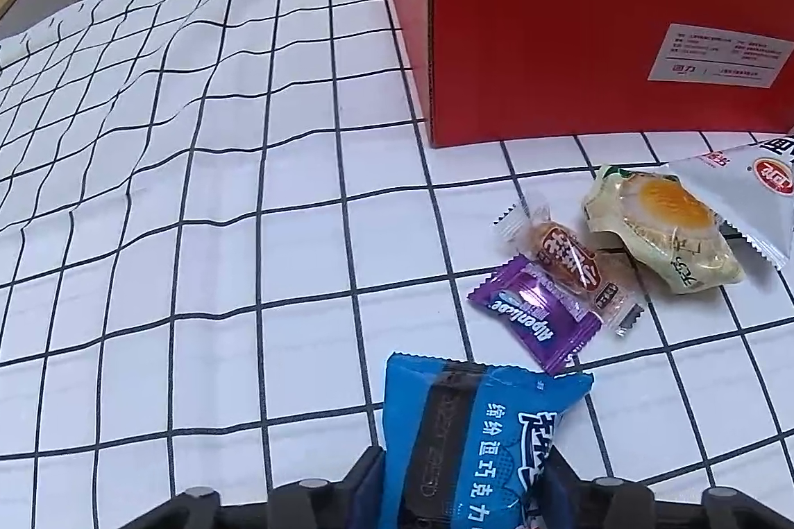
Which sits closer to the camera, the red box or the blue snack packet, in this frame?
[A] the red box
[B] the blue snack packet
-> [B]
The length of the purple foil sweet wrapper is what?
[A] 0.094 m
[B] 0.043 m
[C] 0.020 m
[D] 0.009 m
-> [B]
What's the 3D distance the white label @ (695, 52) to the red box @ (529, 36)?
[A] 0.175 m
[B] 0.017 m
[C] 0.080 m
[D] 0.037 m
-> [C]
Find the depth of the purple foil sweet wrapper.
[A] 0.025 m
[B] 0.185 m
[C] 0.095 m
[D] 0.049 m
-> [B]
